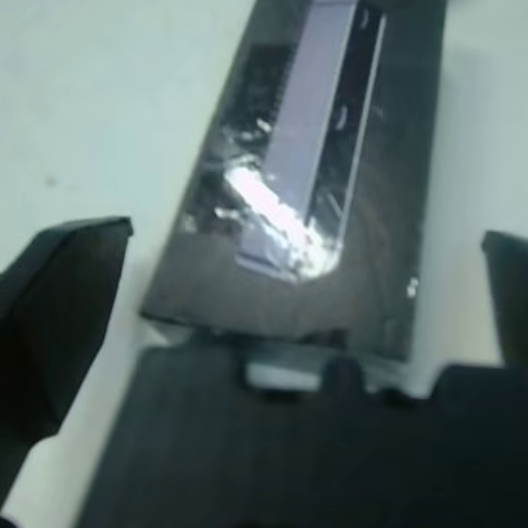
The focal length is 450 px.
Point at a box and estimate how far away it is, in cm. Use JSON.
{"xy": [293, 247], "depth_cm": 9.4}
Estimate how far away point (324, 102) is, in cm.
10.9
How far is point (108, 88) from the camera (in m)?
0.15
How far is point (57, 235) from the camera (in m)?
0.09
